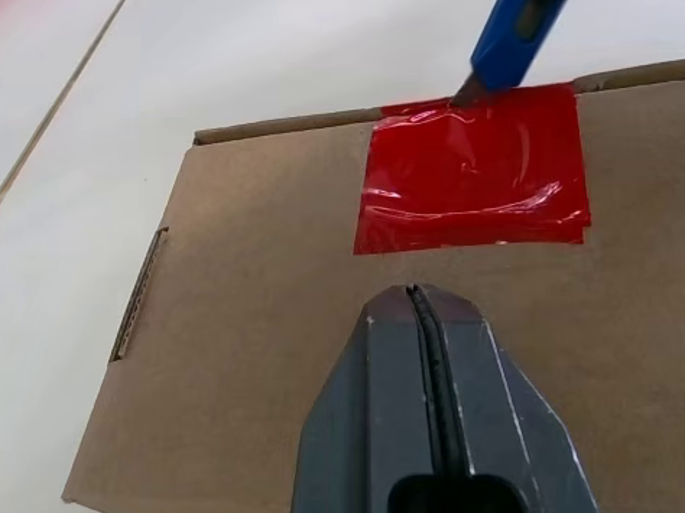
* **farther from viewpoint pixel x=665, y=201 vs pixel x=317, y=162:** pixel x=317, y=162
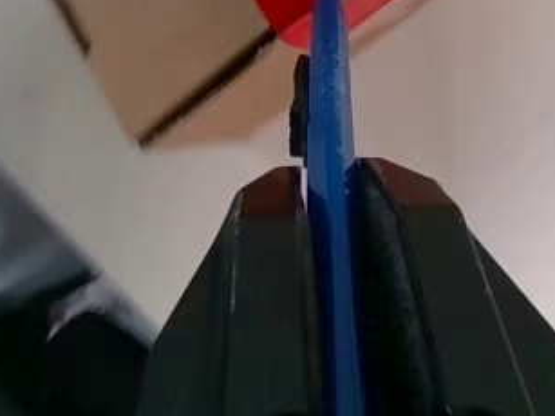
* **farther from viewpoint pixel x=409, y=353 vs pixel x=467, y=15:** pixel x=467, y=15
